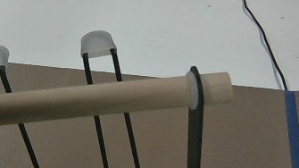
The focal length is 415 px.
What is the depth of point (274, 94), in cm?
41.5
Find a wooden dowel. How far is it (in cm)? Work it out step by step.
Location: (10, 109)
Edges: (10, 93), (13, 123)
Span in pixels = sqrt((13 - 10)**2 + (123 - 93)**2) = 30 px
Actual span ~ 1.3 cm
Depth = focal length * actual span / span in pixels = 415 * 1.3 / 30 = 18.0 cm
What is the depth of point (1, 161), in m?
0.38
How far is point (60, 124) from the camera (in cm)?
40.4
